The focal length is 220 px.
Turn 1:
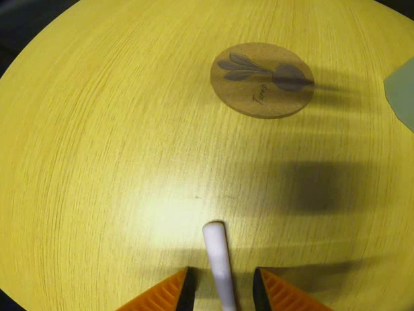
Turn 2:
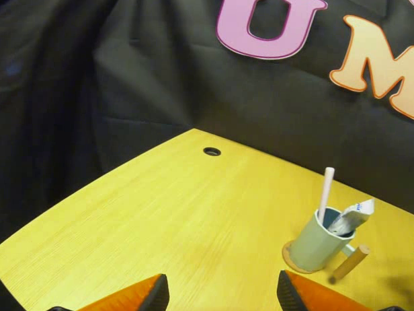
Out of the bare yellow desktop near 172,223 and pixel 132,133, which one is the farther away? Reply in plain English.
Pixel 132,133 is further.

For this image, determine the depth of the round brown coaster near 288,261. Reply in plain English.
Approximately 32.4 centimetres.

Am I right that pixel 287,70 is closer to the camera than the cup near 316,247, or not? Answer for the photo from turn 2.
No

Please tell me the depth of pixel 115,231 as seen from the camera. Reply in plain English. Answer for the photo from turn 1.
Approximately 15.3 centimetres.

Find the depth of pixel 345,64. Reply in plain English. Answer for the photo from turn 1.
Its depth is about 17.0 centimetres.

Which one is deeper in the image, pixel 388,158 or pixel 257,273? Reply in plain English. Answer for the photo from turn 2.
It would be pixel 388,158.

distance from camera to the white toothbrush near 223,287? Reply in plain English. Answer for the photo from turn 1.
12.3 centimetres or so.

